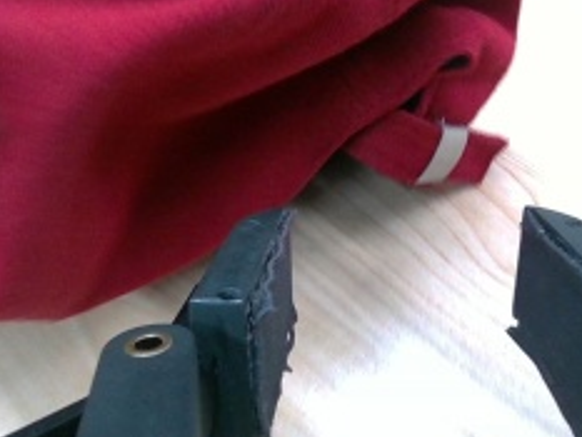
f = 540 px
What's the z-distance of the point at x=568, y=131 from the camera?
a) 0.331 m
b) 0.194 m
b
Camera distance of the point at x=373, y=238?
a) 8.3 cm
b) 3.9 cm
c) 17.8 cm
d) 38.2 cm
c
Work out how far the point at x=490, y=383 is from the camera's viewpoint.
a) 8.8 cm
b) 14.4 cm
b
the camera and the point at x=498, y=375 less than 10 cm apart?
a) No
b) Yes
a
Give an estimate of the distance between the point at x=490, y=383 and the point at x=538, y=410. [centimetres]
1.4 cm
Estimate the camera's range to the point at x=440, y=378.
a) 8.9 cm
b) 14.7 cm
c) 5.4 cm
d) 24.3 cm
b
